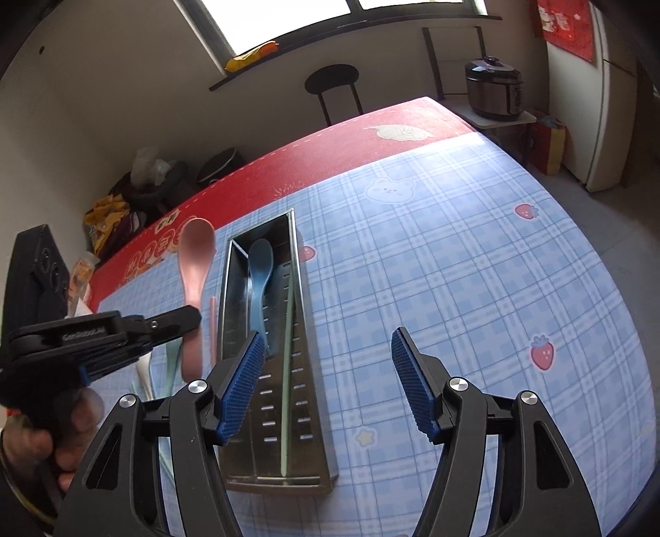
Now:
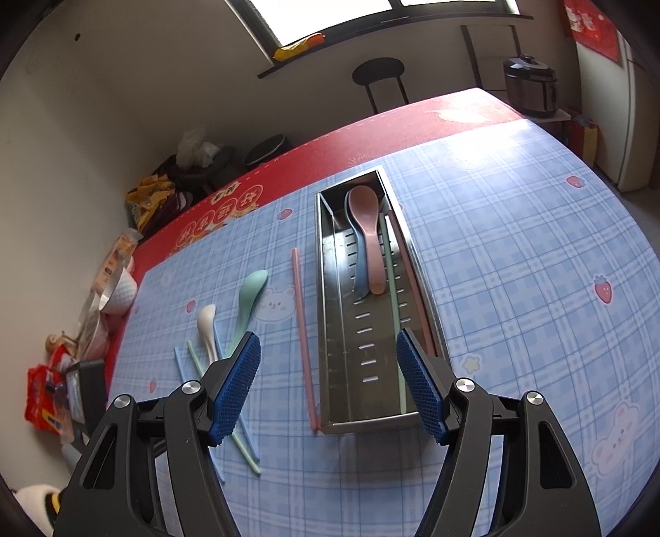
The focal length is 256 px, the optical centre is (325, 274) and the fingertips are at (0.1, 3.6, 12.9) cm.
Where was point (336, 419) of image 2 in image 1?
[242, 474]
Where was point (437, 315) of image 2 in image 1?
[322, 387]
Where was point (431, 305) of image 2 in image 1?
[316, 375]
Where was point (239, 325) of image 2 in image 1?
[168, 372]
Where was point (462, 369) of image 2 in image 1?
[355, 442]
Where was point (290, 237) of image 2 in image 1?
[212, 282]
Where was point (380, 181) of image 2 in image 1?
[289, 225]
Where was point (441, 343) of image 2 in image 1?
[322, 416]
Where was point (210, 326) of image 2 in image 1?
[146, 369]
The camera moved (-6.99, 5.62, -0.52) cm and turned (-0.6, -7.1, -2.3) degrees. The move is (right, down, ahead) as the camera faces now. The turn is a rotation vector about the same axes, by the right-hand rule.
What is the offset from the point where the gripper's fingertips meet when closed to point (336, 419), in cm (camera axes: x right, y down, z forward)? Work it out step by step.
In image 1: (242, 474)
Lens distortion: too large to triangulate
Depth by eye ≈ 16.9 cm
Right of the camera ≈ 0.8 cm
Down from the camera ≈ 10.9 cm
Offset = (right, down, depth) − fingertips = (0.8, 10.9, 16.9) − (0.1, 3.6, 12.9) = (0.7, 7.3, 4.0) cm
Between the fingers? no
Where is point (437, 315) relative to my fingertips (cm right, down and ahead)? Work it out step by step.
In image 1: (322, 387)
Lens distortion: too large to triangulate
Depth by eye ≈ 17.0 cm
Right of the camera ≈ 8.1 cm
Down from the camera ≈ 3.0 cm
Offset = (right, down, depth) − fingertips = (8.1, 3.0, 17.0) − (0.1, 3.6, 12.9) = (8.0, -0.6, 4.1) cm
Between the fingers? no
